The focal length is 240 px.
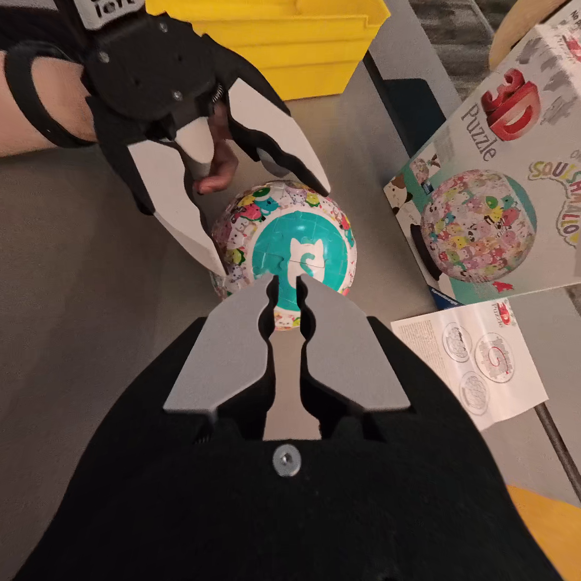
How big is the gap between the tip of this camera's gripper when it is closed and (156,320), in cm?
17.3

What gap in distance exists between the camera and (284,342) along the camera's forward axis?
0.272 metres

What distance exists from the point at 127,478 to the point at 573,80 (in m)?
0.323

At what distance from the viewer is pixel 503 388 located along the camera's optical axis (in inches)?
12.63

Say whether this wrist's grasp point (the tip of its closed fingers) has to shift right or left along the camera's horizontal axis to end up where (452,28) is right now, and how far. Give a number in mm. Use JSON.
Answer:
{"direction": "right", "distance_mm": 1260}

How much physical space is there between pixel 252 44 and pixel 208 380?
347mm

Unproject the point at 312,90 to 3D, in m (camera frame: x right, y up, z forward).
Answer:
(0.031, 0.289, 0.352)

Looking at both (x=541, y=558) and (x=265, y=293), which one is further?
(x=265, y=293)

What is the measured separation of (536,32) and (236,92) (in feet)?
0.739

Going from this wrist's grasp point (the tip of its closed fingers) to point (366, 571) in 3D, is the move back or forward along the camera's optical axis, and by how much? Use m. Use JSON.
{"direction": "back", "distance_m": 0.108}

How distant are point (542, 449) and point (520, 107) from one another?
0.399m

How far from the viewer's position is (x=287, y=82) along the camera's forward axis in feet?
1.059

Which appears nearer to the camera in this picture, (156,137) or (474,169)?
(156,137)

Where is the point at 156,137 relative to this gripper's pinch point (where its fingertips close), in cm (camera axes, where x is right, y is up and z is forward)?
(-8.7, 9.4, 1.6)

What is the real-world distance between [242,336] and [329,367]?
0.106 feet

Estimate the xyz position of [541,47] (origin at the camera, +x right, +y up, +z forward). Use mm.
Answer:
(185, 178, 179)

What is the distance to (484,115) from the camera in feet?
0.728

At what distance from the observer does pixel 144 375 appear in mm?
73

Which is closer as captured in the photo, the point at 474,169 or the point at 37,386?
the point at 37,386

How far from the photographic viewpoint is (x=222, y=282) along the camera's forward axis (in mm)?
176

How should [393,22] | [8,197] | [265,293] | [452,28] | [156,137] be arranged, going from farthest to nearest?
[452,28] > [393,22] > [8,197] > [156,137] > [265,293]

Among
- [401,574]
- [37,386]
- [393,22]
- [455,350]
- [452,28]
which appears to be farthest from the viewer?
[452,28]

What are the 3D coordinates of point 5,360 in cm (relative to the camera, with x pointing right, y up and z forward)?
(-24.7, -6.1, 21.2)

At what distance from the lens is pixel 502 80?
0.204 metres

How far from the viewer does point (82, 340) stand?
0.228m

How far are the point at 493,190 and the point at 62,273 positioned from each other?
1.392 ft

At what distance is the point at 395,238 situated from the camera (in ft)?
1.127
